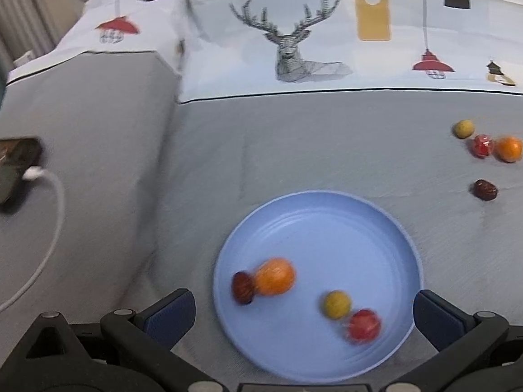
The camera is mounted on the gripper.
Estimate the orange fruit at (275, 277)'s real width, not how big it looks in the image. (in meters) 0.037m, roughly.
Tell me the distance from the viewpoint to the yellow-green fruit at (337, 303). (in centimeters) The depth is 29.7cm.
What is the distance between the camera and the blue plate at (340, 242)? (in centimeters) It's roughly 34.7cm from the lens.
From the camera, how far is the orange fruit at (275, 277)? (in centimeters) The orange fruit at (275, 277) sits about 30.3cm away.
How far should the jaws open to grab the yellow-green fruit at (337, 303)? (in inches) I'd estimate 1.0in.
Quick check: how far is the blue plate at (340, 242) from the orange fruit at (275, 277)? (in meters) The distance is about 0.082m.
